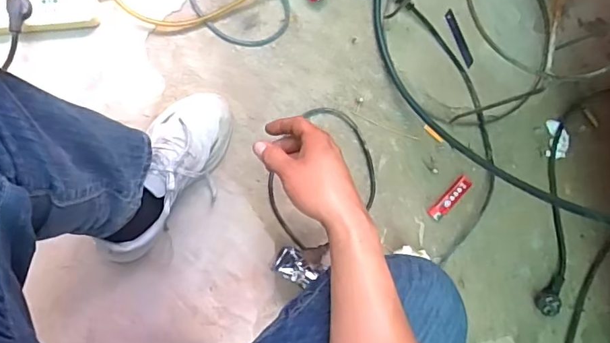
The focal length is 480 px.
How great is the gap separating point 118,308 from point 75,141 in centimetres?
36.0

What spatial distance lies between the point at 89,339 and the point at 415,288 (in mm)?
483

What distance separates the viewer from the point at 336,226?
1.484ft

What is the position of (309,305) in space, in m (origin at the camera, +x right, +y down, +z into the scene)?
(0.004, 0.141, 0.513)

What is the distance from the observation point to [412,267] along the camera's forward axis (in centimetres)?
53.6

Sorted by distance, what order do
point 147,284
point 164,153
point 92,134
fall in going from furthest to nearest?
point 147,284 > point 164,153 > point 92,134

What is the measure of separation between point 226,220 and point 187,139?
144 mm

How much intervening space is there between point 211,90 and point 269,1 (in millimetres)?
168

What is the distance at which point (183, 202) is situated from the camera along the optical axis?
728 mm

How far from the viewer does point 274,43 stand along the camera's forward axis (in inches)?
29.75

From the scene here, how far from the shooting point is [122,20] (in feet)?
2.371

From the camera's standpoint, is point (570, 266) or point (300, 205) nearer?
point (300, 205)

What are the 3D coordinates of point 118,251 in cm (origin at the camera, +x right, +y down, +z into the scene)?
(-24.7, 10.5, 63.1)

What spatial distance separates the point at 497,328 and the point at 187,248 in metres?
0.501

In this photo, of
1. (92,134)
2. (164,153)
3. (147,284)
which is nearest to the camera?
(92,134)

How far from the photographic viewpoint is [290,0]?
2.466 ft

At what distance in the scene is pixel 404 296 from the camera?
1.657 feet

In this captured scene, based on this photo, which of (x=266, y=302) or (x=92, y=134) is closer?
(x=92, y=134)

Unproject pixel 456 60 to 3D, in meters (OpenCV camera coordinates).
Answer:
(0.245, -0.179, 0.783)

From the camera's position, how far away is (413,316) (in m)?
0.496

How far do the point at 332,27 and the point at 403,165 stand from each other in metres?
0.247

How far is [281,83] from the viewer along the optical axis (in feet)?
2.490

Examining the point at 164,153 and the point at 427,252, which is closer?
the point at 164,153
